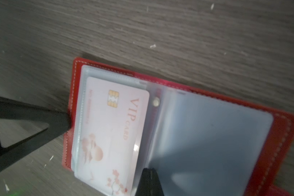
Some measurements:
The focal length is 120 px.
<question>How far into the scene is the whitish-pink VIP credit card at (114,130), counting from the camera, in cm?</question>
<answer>9.1cm</answer>
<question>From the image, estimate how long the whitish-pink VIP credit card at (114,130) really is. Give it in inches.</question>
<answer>3.3in</answer>
